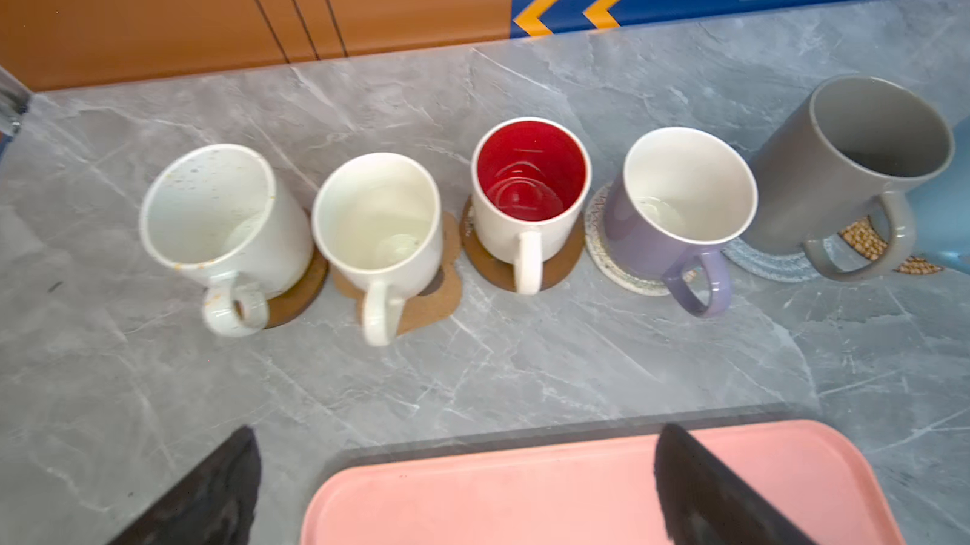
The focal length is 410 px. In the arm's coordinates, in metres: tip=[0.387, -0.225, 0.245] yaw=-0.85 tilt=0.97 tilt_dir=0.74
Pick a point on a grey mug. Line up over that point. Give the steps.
Grey mug: pixel (863, 143)
Where the gripper would land: (462, 458)
Offset right in the picture ≈ 0.296 m
Offset up in the picture ≈ 0.185 m
Picture right, in the arm's axes = (cos(yaw), sin(yaw)) = (cos(-0.85), sin(-0.85)) = (0.660, -0.751)
Picture up, in the arm's axes = (-sin(yaw), cos(yaw)) = (0.751, 0.660)
Move = offset right × picture right + offset up × picture up = 0.296 × (0.660, -0.751) + 0.185 × (0.751, 0.660) = (0.334, -0.100) m
New position = tip + move = (0.387, -0.225) + (0.334, -0.100) = (0.721, -0.325) m
Length of the move = √(0.334² + (-0.100)²) = 0.349 m
Lined up before moving (within 0.02 m)? 0.349 ≥ 0.02, so no
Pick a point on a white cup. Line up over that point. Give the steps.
White cup: pixel (225, 229)
Where the gripper would land: (462, 458)
Offset right in the picture ≈ -0.201 m
Offset up in the picture ≈ 0.163 m
Picture right, in the arm's axes = (cos(yaw), sin(yaw)) = (cos(-0.85), sin(-0.85)) = (0.660, -0.751)
Picture up, in the arm's axes = (-sin(yaw), cos(yaw)) = (0.751, 0.660)
Move = offset right × picture right + offset up × picture up = -0.201 × (0.660, -0.751) + 0.163 × (0.751, 0.660) = (-0.010, 0.259) m
New position = tip + move = (0.387, -0.225) + (-0.010, 0.259) = (0.377, 0.034) m
Length of the move = √((-0.010)² + 0.259²) = 0.259 m
Lined up before moving (within 0.02 m)? 0.259 ≥ 0.02, so no
